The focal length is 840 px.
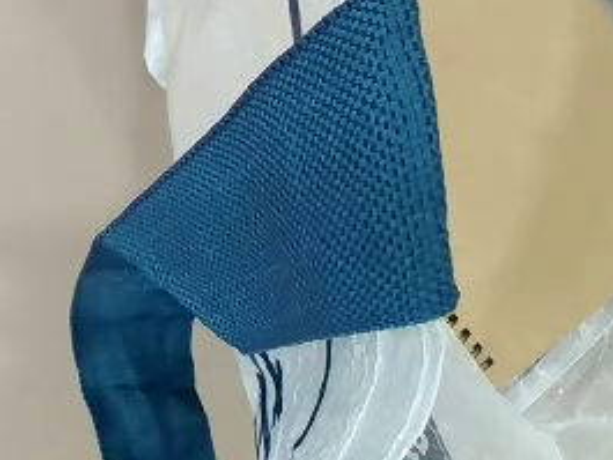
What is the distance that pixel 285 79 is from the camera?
101 mm

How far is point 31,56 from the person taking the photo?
13.70 inches

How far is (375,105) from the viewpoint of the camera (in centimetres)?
9.4

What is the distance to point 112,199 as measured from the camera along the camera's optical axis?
1.163ft

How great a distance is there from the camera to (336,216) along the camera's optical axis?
0.103 meters

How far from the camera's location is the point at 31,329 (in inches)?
13.72

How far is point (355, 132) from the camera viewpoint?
0.097m

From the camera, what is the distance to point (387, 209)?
0.098m

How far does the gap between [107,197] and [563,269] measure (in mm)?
191

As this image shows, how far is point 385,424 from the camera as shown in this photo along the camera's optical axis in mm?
107

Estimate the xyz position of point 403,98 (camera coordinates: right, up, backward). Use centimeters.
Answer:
(1.1, 1.5, -9.2)

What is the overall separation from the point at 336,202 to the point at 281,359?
32 mm

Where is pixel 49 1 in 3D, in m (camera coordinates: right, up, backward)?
(-0.111, 0.103, -0.349)

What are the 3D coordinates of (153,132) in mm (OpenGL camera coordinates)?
(-65, 43, -358)

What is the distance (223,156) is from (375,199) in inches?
1.01

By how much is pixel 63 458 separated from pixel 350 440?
0.901 feet
